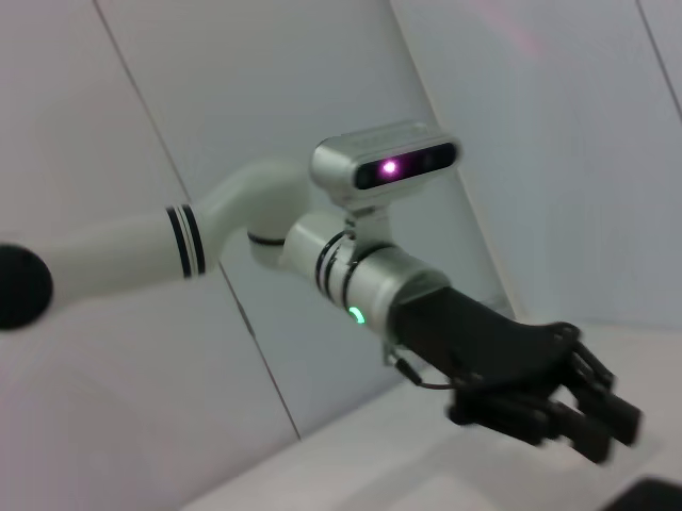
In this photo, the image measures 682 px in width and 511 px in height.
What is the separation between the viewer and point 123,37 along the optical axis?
89.6 centimetres

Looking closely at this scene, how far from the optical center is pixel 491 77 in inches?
35.25

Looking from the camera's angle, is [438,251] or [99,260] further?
[438,251]

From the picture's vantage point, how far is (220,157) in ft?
3.10

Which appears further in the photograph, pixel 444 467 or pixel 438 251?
pixel 438 251

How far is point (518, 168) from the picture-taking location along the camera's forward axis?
927 millimetres

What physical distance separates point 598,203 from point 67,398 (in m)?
0.74

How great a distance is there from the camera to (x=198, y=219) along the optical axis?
60.4 cm

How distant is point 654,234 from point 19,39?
832 millimetres

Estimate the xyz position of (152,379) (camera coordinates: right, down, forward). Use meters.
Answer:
(-0.277, 0.174, 0.920)

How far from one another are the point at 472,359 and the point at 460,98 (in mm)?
624

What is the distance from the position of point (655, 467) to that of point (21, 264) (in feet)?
1.80

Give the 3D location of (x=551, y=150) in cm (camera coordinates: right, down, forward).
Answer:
(26.6, -14.0, 84.9)

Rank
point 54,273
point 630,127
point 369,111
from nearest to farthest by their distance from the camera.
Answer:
point 54,273 < point 630,127 < point 369,111

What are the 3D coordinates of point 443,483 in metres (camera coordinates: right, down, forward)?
(0.096, 0.227, 0.649)

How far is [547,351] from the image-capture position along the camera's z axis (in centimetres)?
44.1

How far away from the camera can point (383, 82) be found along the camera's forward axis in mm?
1021

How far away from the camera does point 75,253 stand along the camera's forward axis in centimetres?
55.4

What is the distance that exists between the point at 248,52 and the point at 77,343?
47.9 centimetres

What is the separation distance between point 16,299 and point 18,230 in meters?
0.38

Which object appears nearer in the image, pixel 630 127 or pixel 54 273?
pixel 54 273

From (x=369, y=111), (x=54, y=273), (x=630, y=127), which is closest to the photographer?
(x=54, y=273)

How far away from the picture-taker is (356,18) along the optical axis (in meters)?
1.00
